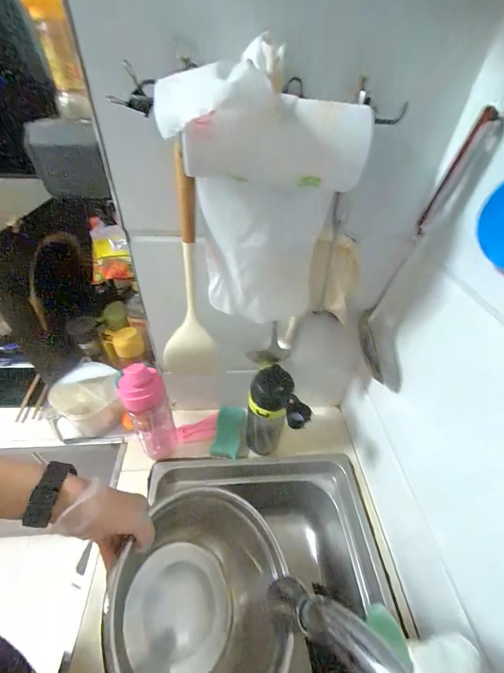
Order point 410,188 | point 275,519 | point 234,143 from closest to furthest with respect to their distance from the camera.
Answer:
1. point 234,143
2. point 410,188
3. point 275,519

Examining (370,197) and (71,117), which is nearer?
(71,117)

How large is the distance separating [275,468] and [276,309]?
0.376 meters

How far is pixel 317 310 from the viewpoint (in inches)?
19.33

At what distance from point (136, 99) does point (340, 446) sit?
2.252ft

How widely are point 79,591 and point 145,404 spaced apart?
2.184ft

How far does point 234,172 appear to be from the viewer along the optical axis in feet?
0.958

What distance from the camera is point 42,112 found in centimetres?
36.3

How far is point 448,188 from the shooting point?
341 mm

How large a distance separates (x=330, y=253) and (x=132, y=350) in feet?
1.582

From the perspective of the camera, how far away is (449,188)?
34.1 cm

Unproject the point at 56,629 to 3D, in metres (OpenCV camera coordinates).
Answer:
(-0.471, 0.705, 0.699)

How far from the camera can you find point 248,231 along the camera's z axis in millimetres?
371

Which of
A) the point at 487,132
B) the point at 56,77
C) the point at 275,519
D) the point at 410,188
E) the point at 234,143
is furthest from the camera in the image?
the point at 275,519

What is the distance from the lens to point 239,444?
2.101 feet

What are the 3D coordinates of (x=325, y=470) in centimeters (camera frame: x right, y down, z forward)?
(16.0, 29.2, 63.4)

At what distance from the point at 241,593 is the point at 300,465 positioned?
0.265m

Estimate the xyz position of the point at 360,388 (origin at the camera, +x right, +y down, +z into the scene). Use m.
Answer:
(0.232, 0.110, 0.619)

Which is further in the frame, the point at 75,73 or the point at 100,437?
the point at 100,437

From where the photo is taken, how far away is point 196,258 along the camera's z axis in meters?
0.439

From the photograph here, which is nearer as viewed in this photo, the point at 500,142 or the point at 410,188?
the point at 500,142

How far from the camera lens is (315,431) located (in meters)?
0.694

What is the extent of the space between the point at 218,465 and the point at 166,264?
42.9 centimetres
